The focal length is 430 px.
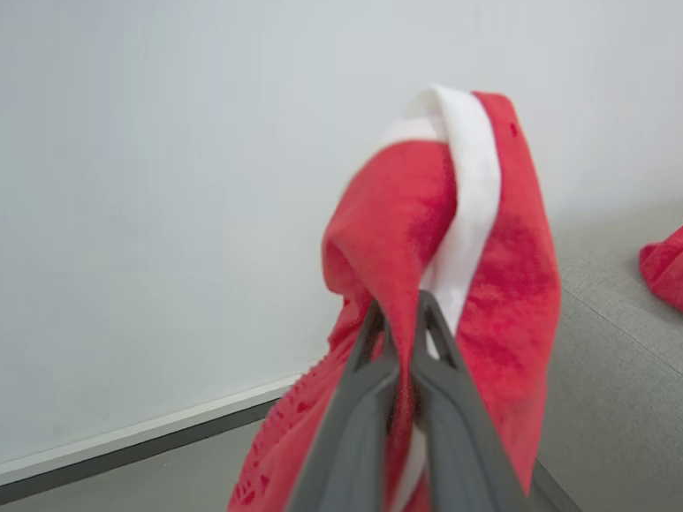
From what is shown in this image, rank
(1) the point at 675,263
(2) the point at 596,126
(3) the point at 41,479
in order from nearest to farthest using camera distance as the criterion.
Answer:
(1) the point at 675,263
(3) the point at 41,479
(2) the point at 596,126

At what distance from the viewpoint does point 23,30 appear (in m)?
0.33

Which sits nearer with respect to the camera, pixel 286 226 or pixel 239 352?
pixel 286 226

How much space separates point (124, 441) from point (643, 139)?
98.1 cm

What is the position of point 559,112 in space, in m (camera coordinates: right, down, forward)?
(0.337, -0.224, 0.634)

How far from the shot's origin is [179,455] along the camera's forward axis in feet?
2.06

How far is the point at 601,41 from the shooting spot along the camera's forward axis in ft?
1.94

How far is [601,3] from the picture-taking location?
55.5 cm

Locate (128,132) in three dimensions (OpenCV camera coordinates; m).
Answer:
(-0.191, -0.111, 0.403)

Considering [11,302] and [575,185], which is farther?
[575,185]

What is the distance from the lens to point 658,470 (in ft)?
1.30

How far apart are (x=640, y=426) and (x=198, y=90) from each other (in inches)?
21.50

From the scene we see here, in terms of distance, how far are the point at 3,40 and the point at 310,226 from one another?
0.33 metres

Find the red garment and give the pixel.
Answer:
[507, 286]

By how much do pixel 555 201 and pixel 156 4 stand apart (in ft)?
2.18

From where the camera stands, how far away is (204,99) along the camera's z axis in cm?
41.5

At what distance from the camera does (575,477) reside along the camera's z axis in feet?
1.63

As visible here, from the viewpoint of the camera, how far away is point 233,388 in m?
0.64
